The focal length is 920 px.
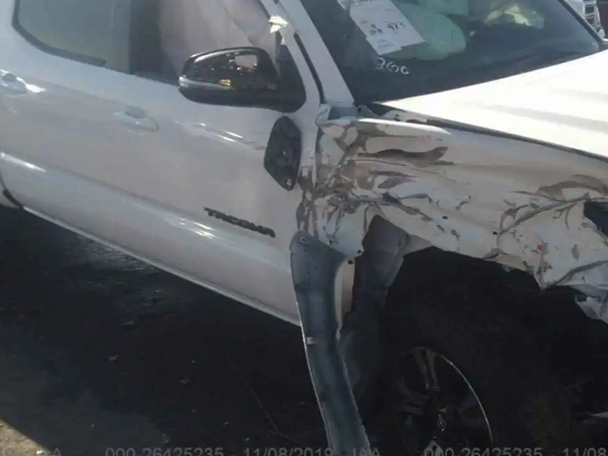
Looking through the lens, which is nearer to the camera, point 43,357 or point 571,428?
point 571,428

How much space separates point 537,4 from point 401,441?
2051 mm

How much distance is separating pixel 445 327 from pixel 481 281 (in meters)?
0.22

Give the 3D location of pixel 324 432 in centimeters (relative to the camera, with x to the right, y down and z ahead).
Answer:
(9, 83, 377)

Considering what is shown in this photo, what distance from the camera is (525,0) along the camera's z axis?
3.92m

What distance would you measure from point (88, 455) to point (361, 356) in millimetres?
1344

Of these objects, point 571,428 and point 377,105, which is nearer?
point 571,428

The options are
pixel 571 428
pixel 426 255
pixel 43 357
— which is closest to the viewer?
pixel 571 428

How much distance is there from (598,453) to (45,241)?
174 inches

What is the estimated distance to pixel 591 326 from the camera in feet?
8.80

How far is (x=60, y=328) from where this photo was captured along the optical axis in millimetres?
4856

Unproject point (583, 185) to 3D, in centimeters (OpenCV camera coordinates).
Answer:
(74, -11, 237)

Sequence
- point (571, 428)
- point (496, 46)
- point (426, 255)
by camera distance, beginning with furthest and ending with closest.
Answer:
point (496, 46) → point (426, 255) → point (571, 428)

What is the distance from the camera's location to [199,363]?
439 cm

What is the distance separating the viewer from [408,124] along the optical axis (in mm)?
2783

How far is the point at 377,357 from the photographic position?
3.01 metres

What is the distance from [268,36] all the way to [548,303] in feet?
4.60

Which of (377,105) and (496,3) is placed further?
(496,3)

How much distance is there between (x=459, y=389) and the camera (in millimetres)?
2847

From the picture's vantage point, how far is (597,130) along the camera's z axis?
2.55m

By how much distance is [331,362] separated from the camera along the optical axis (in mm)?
3002

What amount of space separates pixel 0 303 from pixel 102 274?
0.61 m

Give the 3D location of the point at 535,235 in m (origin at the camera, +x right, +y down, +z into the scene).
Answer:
(0.64, 0.02, 2.50)
